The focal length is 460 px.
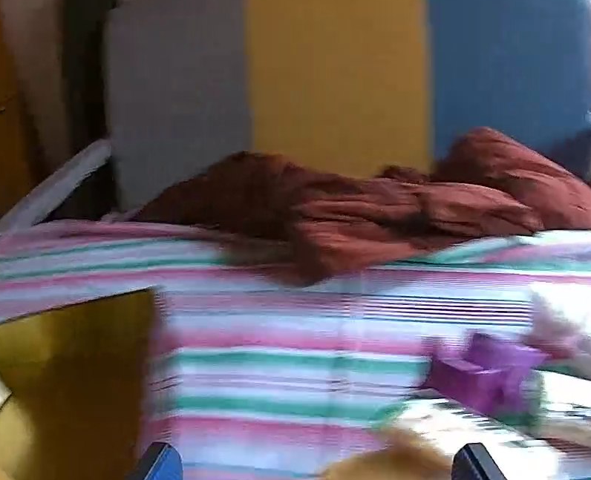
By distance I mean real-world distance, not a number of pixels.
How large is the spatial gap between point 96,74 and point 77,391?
1030mm

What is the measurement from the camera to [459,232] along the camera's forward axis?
42.6 cm

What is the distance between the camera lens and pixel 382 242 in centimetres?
42.8

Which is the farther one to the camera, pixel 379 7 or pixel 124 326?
pixel 379 7

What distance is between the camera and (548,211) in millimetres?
561

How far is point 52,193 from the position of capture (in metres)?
0.850

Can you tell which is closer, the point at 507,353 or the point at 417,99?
the point at 507,353

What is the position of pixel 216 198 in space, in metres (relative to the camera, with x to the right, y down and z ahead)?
(-0.092, -0.050, 0.528)

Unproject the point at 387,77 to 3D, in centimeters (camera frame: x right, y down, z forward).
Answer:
(18.3, -34.3, 89.4)

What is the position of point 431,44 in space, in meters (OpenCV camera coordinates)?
(0.271, -0.416, 0.857)

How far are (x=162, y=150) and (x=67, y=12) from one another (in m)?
0.533

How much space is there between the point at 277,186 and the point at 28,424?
0.320 metres

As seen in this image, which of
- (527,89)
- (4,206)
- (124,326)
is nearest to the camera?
(124,326)

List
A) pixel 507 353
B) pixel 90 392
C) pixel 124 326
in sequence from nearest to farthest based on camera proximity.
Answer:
pixel 507 353
pixel 90 392
pixel 124 326

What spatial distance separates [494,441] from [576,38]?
958mm

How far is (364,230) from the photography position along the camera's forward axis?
425 millimetres

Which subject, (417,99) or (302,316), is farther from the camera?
(417,99)

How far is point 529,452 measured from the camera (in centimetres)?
20.1

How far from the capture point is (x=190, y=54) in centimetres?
96.4

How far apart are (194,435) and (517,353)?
23.1 centimetres

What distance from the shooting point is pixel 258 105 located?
3.168ft

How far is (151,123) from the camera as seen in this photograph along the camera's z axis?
1032 mm

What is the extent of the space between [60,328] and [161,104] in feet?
2.545
